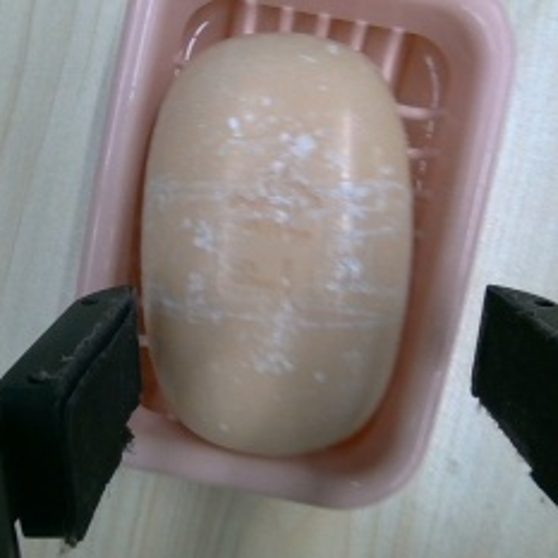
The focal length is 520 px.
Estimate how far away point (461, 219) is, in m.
0.114
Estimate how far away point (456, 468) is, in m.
0.150
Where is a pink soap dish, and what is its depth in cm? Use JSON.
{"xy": [437, 46], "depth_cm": 12.5}
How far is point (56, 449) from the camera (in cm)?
6.7
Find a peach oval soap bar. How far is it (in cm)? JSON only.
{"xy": [276, 235], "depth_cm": 10.2}
